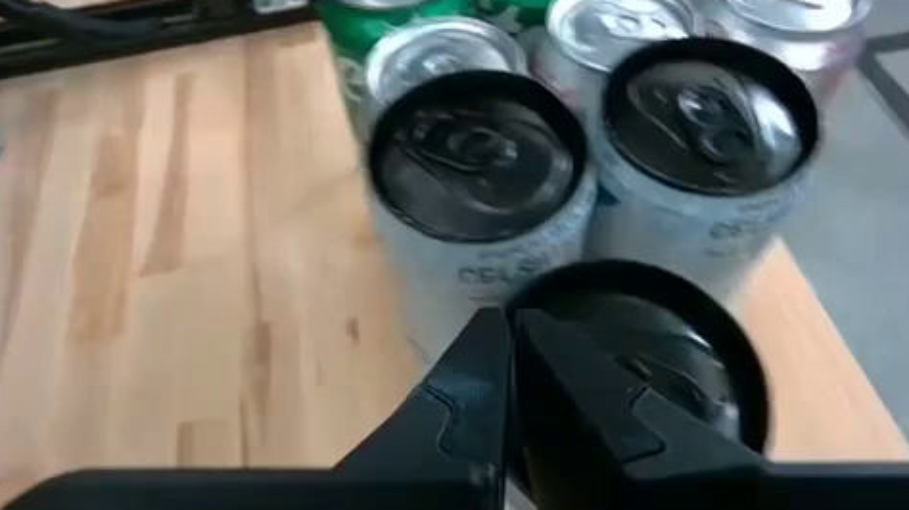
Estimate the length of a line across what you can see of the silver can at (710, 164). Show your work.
Actual size ≈ 4.9 cm
Edges: (597, 126), (799, 195)
Size in pixels = √((799 - 597)² + (195 - 126)²) = 213 px
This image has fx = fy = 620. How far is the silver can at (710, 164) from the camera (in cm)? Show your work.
Depth = focal length × actual size / size in pixels = 620 × 4.9 / 213 = 14.3 cm
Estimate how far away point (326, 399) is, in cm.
42.8
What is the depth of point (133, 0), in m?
0.665
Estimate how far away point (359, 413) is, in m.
0.421
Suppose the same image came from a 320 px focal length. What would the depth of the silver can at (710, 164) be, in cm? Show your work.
Depth = focal length × actual size / size in pixels = 320 × 4.9 / 213 = 7.4 cm
